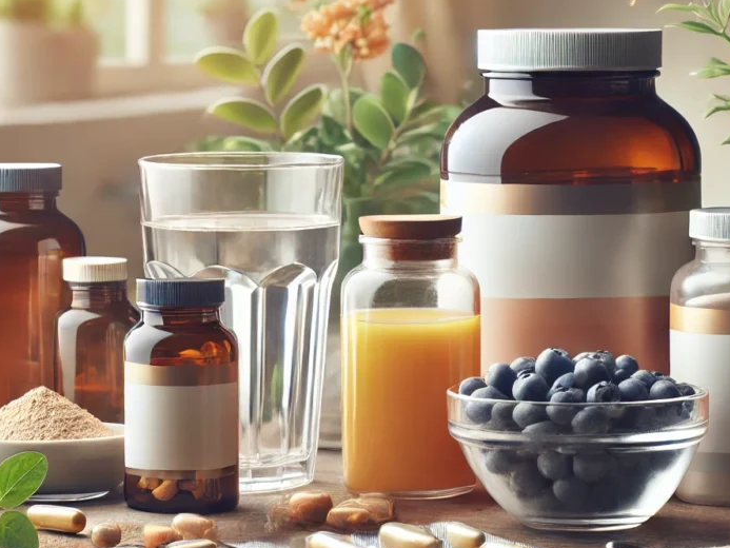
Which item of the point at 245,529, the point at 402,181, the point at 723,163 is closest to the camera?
the point at 245,529

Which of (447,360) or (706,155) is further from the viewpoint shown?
(706,155)

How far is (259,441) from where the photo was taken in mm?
1104

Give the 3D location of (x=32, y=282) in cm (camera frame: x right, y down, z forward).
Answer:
(-25, 1, 117)

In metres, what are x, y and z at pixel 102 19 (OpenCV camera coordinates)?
(-0.46, -0.45, 2.72)

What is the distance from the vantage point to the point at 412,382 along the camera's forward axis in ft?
3.33

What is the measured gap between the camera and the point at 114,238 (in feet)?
8.75

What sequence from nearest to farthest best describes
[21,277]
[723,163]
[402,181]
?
[21,277]
[402,181]
[723,163]

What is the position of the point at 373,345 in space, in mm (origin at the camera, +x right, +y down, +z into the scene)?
(6, 48, 1019)

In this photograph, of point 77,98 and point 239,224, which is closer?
point 239,224

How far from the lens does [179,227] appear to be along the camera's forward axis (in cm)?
107

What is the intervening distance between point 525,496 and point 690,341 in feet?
0.55

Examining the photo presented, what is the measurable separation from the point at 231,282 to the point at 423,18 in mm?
1720

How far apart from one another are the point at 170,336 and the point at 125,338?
0.26ft

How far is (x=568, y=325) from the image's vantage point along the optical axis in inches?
40.6

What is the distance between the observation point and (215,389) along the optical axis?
97cm

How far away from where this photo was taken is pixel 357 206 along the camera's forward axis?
126 cm

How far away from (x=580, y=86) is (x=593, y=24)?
172cm

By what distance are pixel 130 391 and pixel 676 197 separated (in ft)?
1.29

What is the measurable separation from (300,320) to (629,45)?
31 cm

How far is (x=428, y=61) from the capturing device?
9.02 ft

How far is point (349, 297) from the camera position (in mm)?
1038

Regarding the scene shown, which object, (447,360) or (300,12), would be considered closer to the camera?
(447,360)
